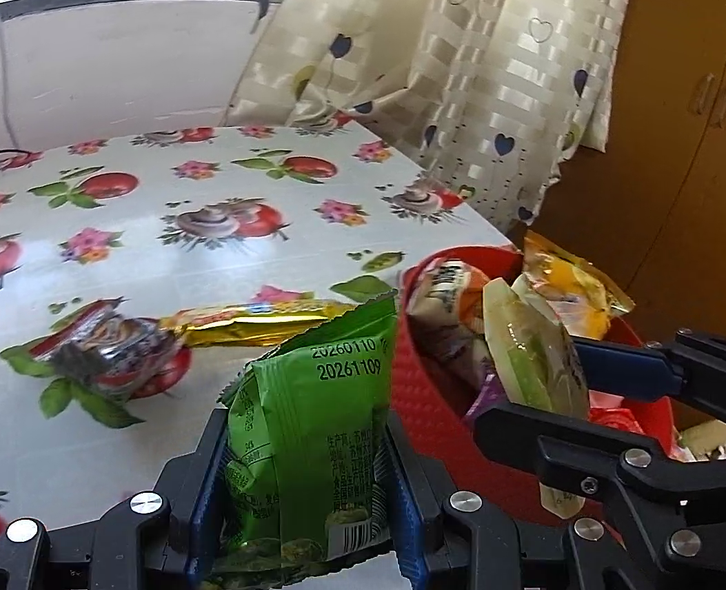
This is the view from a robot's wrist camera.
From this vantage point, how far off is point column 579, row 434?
about 9.5 cm
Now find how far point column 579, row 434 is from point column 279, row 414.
about 7.5 cm
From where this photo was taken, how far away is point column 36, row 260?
about 26.7 cm
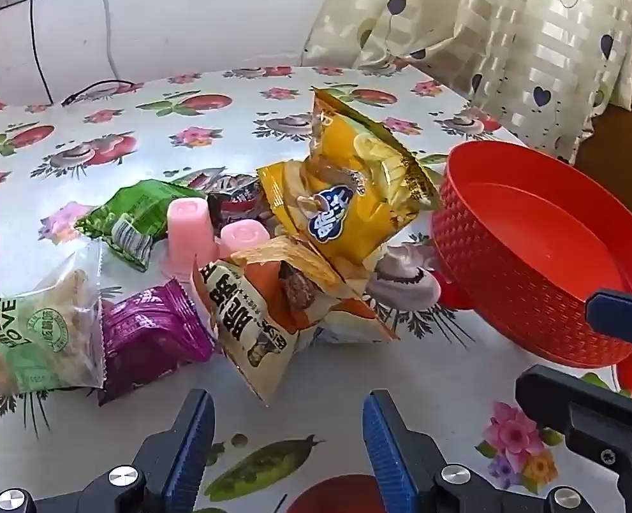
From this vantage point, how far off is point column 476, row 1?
about 49.7 cm
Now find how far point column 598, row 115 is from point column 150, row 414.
about 114.1 cm
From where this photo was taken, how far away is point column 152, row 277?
about 23.5 cm
